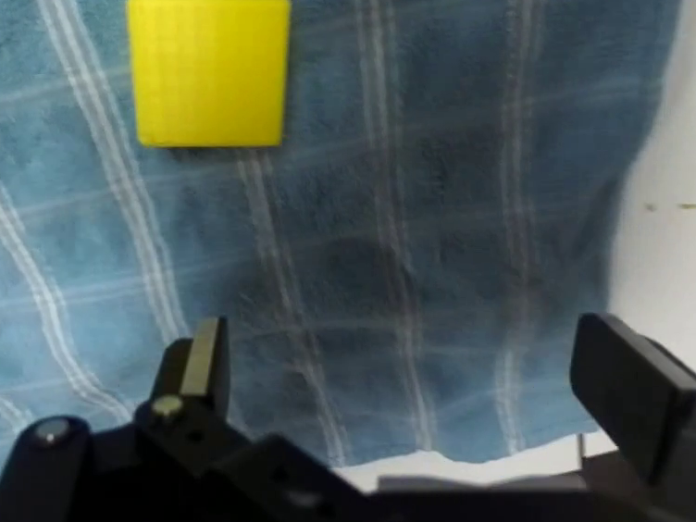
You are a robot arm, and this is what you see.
is the block near (209,67) further away than 9 cm from cam
Yes or no?
=> Yes.
Tell me how far into the scene point (327,195) sits, measured from the camera. In cm, please. Number only.
=> 29.6
I'd like to know the distance between the block near (209,67) and point (456,258). In cm, please. Number only.
=> 17.3
Of the two, point (201,166) and point (470,286), which one is farther back?
=> point (470,286)
